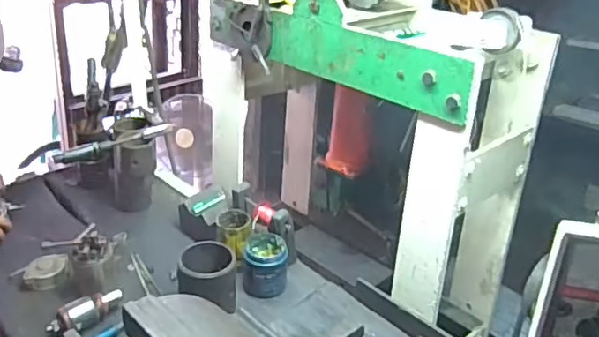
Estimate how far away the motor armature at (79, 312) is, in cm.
109.0
